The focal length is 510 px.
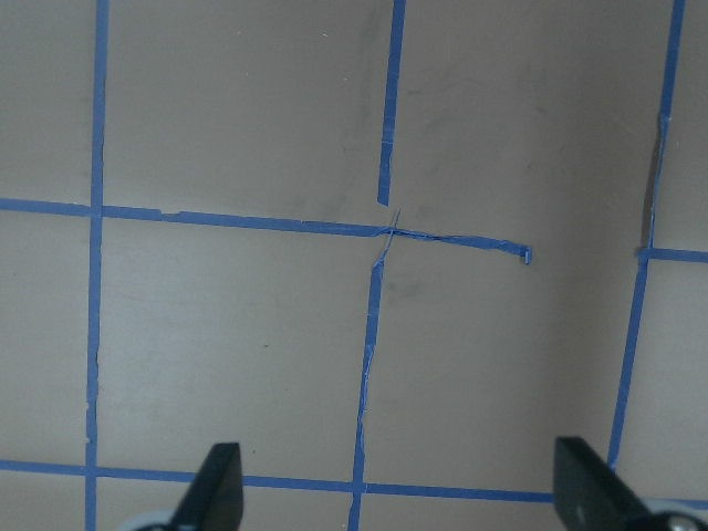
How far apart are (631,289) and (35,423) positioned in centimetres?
54.9

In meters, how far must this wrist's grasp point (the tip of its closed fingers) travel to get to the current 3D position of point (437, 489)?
0.359

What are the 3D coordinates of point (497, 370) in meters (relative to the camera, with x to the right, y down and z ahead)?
(0.129, 0.093, 0.466)

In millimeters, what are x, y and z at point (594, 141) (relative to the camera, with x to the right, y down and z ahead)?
(206, -109, 442)

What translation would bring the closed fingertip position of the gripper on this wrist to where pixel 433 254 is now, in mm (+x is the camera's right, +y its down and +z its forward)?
(56, -69, 291)

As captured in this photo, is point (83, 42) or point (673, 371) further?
point (673, 371)

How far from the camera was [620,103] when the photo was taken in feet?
1.437

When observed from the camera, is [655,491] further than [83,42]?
Yes

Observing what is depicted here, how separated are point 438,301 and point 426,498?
188mm

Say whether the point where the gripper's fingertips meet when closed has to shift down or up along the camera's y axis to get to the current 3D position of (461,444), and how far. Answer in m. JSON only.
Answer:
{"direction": "down", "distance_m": 0.106}

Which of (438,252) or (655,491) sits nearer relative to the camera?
(438,252)

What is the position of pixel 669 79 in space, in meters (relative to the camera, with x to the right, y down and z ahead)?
(0.269, -0.161, 0.437)

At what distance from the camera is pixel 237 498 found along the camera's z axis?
0.141 m

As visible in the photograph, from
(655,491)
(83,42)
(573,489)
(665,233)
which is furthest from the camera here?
(655,491)

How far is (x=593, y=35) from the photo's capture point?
1.411 feet

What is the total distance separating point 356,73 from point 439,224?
0.145 m

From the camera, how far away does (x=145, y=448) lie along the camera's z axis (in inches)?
18.36

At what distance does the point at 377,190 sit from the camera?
442 mm

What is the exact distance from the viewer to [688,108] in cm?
44.0

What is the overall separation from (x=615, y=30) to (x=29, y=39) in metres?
0.486

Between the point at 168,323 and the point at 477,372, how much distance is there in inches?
10.99

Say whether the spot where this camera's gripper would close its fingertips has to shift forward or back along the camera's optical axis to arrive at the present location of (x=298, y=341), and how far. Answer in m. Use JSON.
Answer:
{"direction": "forward", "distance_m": 0.297}

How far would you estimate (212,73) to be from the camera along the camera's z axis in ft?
1.397

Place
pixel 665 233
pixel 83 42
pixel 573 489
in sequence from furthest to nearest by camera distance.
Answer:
pixel 665 233
pixel 83 42
pixel 573 489

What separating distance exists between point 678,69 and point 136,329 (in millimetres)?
519

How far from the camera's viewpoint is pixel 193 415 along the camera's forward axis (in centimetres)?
46.4

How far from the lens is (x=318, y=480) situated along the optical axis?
47.5 cm
